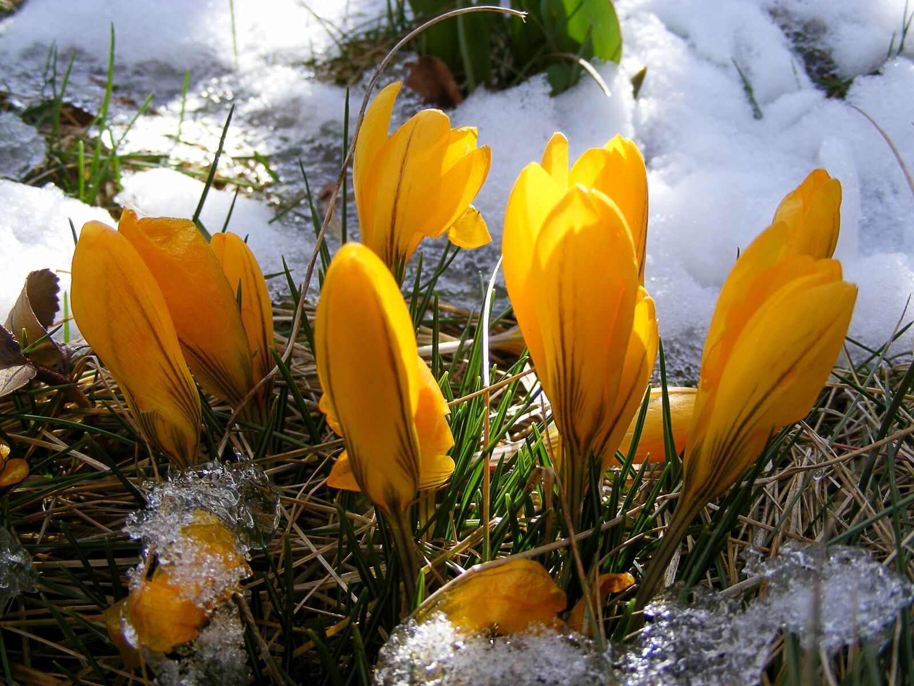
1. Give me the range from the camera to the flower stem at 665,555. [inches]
8.3in
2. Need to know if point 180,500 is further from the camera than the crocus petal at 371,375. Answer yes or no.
Yes
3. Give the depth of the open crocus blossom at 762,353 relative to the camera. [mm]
186mm
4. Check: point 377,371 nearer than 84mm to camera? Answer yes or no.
No
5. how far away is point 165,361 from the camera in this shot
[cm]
21.8cm
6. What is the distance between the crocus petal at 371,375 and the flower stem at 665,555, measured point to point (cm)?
6.6cm
